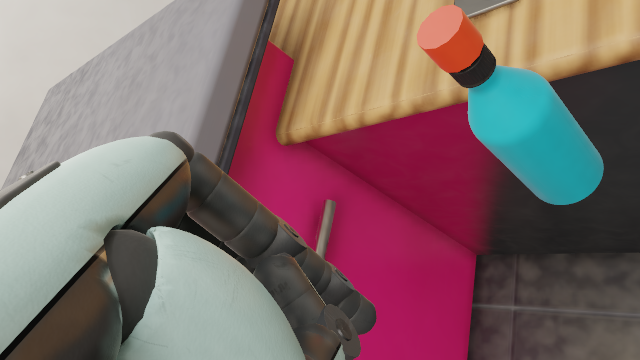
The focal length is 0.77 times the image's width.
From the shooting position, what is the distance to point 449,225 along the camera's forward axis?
1.140 meters

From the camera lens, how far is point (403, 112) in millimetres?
674

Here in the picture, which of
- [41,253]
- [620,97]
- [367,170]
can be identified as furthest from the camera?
[367,170]

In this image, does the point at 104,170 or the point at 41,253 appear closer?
the point at 41,253

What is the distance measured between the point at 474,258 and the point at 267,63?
781 millimetres

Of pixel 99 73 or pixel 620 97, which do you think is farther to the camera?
pixel 99 73

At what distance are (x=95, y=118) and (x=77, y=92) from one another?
242 mm

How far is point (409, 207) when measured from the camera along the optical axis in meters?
1.086

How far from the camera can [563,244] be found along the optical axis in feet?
3.614

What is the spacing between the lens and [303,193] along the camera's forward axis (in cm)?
87.3

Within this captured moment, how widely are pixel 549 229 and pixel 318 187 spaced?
0.510m

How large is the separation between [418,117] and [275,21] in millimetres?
433

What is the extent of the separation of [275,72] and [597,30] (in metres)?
0.506

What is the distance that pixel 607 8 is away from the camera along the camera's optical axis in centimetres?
50.8

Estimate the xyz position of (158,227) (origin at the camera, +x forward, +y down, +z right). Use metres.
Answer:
(0.083, 0.008, -0.027)

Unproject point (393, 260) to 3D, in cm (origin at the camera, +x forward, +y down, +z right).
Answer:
(104.0, 16.9, 15.5)

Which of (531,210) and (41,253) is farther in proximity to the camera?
(531,210)

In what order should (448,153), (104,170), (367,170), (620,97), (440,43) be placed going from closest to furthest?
(104,170) → (440,43) → (620,97) → (448,153) → (367,170)

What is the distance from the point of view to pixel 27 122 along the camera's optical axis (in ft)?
5.301

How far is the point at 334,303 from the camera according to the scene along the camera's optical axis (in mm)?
141

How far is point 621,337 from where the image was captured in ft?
3.346

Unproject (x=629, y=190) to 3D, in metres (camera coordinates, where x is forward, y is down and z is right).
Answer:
(0.808, 0.017, 0.506)

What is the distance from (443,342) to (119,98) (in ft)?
2.852
